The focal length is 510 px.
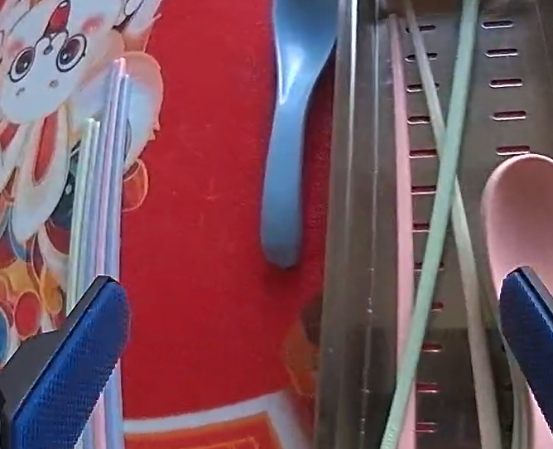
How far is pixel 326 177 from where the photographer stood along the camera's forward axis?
8.77 inches

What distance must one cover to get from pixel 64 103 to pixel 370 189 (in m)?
0.209

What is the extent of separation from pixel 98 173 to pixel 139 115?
1.55 inches

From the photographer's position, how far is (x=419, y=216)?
0.659ft

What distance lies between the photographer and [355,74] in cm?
18.7

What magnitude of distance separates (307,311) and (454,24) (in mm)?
146

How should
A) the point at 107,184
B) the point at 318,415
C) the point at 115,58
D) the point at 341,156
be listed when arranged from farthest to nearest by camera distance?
the point at 115,58, the point at 107,184, the point at 341,156, the point at 318,415

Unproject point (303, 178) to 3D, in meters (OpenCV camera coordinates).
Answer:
(0.012, -0.020, 0.226)

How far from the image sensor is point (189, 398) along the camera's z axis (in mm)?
220

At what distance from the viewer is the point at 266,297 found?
0.219 metres

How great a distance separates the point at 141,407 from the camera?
0.227 meters

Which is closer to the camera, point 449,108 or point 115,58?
point 449,108

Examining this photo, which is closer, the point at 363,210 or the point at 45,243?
the point at 363,210

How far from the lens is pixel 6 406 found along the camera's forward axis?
0.250ft

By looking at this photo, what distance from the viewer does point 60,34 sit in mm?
323

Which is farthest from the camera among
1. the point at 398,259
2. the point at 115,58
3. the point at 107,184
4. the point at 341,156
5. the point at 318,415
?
the point at 115,58

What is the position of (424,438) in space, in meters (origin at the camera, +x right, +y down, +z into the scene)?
(0.054, 0.084, 0.179)

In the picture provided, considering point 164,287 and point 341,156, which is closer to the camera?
point 341,156

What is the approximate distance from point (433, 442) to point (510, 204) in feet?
0.309

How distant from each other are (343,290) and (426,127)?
8.6 centimetres

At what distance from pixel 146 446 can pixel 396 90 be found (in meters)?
0.200

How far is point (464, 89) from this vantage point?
0.204m

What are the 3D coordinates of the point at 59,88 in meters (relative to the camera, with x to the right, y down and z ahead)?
(-0.144, -0.085, 0.306)
